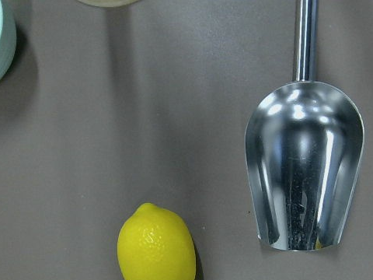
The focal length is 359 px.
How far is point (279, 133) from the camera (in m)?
0.299
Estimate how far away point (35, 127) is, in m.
0.368
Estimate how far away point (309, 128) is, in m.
0.295
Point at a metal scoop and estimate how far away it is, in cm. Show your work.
Pixel: (305, 166)
Edge pixels: (247, 125), (363, 125)
Apparent size = 363 - 247 = 116 px
Actual size ≈ 9.4 cm
Depth = focal length * actual size / apparent size = 359 * 9.4 / 116 = 29.1 cm
